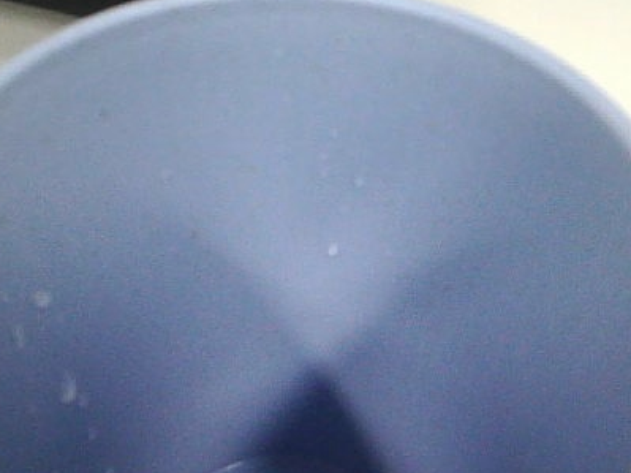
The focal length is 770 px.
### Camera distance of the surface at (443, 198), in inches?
4.2

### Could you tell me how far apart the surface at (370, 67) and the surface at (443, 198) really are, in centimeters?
2.0

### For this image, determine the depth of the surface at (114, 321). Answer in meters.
0.110

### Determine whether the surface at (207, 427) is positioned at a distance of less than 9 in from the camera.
Yes

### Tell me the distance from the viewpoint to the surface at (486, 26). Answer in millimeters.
93

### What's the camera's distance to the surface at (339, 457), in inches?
5.6

